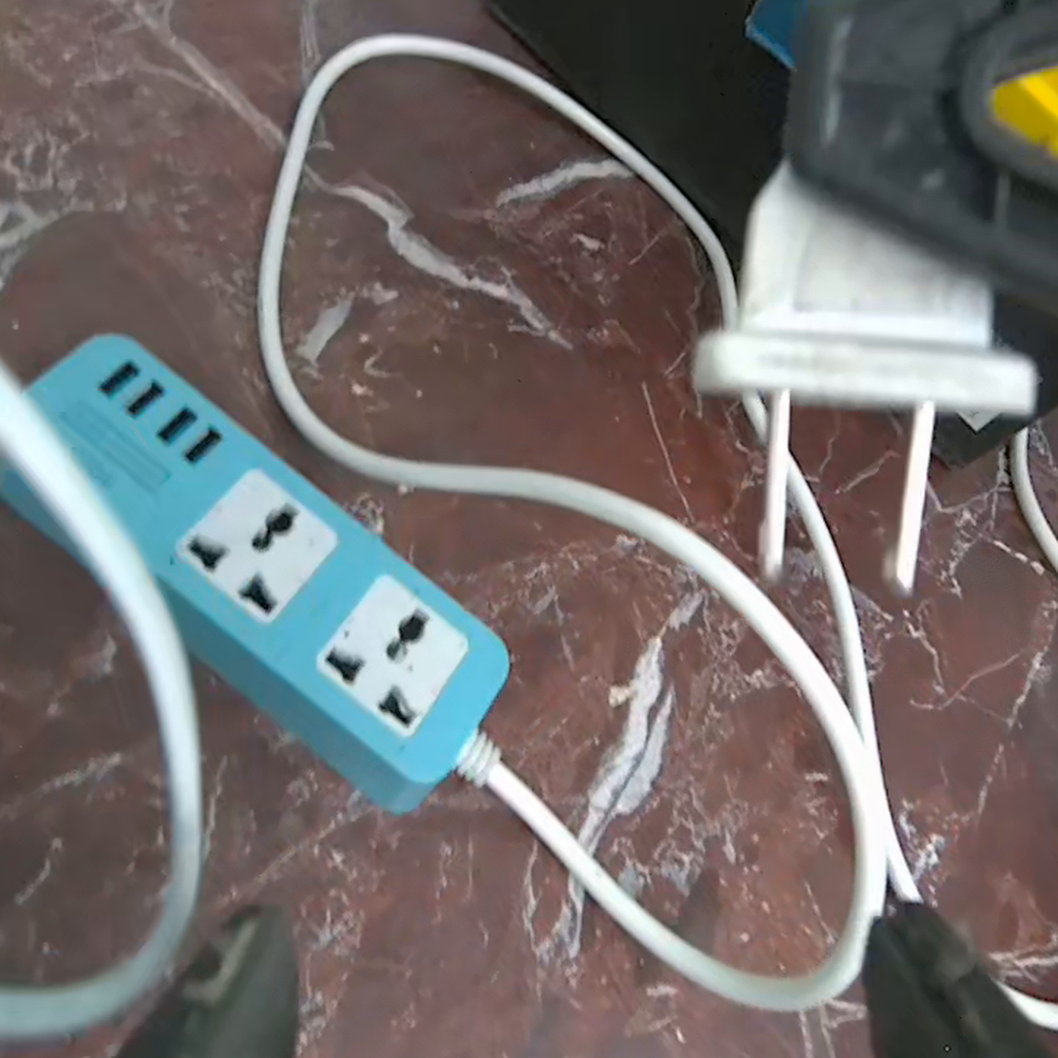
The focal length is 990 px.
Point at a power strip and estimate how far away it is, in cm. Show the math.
Pixel: (249, 563)
Endpoints: (29, 388), (465, 741)
Span in pixels = √((465 − 29)² + (741 − 388)²) = 561 px
Physical span ≈ 15.8 cm
Distance from the camera = focal length × physical span / span in pixels = 990 × 15.8 / 561 = 27.9 cm
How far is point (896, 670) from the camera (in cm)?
39.7
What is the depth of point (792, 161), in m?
0.08
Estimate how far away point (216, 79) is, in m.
0.41
